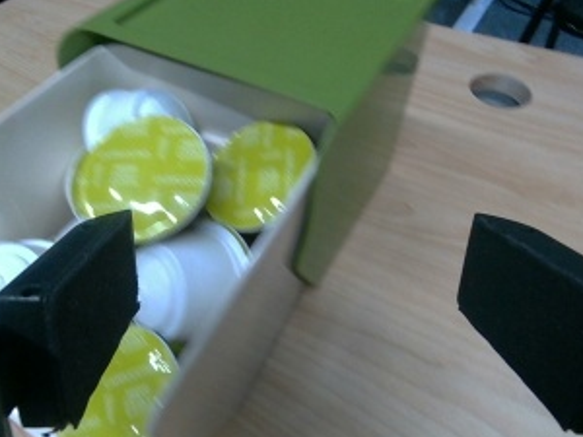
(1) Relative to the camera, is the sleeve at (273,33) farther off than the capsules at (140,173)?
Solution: yep
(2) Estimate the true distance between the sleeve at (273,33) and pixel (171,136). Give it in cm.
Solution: 7.3 cm
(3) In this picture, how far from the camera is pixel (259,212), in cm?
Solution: 17.0 cm
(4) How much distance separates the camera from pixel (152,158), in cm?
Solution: 15.7 cm
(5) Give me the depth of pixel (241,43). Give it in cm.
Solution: 18.8 cm
